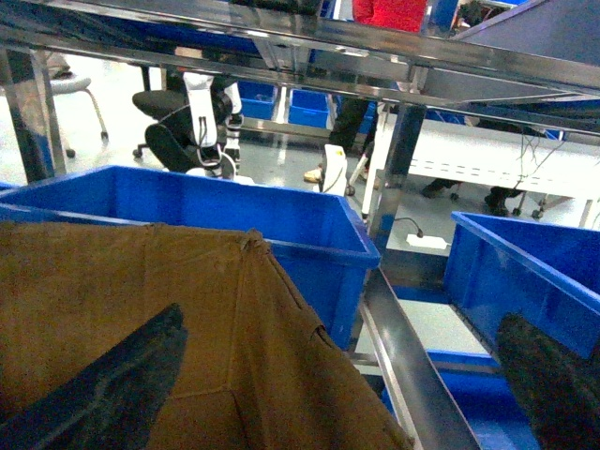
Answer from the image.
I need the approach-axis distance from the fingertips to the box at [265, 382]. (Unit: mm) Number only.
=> 123
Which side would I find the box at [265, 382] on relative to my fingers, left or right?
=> left
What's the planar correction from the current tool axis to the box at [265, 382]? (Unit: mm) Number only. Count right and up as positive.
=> [-44, -184]
